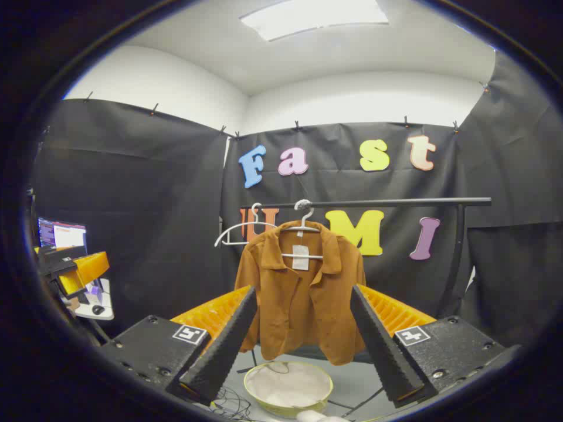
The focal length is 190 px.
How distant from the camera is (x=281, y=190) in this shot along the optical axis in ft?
4.049

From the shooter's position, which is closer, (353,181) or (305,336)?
(305,336)

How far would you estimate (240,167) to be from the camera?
4.655ft

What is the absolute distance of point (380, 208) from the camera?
37.87 inches

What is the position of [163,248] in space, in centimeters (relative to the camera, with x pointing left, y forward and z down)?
(78.6, 103.8, 26.5)

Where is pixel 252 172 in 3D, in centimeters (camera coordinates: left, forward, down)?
(21.9, 135.4, -32.6)

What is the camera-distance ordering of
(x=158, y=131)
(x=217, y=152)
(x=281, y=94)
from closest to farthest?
1. (x=158, y=131)
2. (x=217, y=152)
3. (x=281, y=94)

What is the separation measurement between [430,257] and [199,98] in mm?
2841

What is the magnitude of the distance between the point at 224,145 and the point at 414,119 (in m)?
1.512

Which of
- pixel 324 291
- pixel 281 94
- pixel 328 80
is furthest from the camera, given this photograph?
pixel 281 94

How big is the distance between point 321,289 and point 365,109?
5.721 ft

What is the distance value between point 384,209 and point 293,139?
84.3 centimetres

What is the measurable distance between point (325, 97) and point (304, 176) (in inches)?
49.82

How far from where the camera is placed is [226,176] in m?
1.417

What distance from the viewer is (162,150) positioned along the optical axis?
102.8 cm

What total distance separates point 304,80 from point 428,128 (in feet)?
5.824

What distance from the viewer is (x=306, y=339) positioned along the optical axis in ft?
1.787

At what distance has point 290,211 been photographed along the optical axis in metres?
1.172

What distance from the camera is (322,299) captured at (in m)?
0.522

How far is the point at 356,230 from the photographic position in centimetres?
99.6

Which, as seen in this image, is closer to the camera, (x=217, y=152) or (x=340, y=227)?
(x=340, y=227)

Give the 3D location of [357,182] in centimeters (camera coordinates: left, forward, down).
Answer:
(-45.7, 106.1, -20.0)

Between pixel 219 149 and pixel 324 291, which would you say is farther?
pixel 219 149
